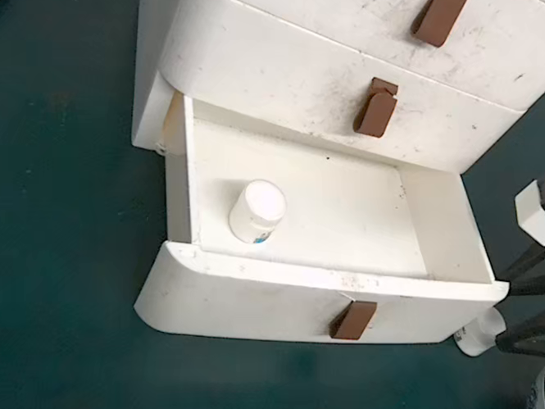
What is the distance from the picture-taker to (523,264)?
1.343 feet

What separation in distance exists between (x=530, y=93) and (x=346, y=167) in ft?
0.59

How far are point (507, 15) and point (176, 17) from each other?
0.661 ft

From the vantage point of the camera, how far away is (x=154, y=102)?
1.333ft

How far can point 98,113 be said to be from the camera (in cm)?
44.2

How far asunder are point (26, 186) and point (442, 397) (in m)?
0.33

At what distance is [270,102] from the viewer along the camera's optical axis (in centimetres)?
37.9

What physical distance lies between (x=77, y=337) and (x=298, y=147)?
0.24 m

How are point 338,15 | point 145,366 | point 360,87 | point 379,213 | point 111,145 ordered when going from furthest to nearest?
point 379,213 > point 111,145 > point 360,87 > point 145,366 > point 338,15

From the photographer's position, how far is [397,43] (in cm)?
34.5

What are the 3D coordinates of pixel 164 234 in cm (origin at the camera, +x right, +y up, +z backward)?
(-7.3, -2.2, -40.7)

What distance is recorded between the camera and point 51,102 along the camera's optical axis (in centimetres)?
43.0

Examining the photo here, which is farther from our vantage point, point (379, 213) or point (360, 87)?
point (379, 213)

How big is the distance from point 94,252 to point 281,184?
0.519 ft

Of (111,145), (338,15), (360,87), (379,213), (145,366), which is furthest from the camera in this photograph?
(379,213)

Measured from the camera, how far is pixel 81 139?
1.387 feet

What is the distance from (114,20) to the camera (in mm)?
501

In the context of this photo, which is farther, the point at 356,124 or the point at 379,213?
the point at 379,213

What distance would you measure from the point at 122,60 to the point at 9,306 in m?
0.22

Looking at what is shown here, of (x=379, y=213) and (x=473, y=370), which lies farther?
(x=379, y=213)

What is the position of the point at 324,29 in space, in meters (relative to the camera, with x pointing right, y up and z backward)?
(0.033, 0.096, -0.334)

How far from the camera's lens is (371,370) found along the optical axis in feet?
1.34

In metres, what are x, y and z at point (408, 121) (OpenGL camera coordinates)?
(0.103, 0.056, -0.402)
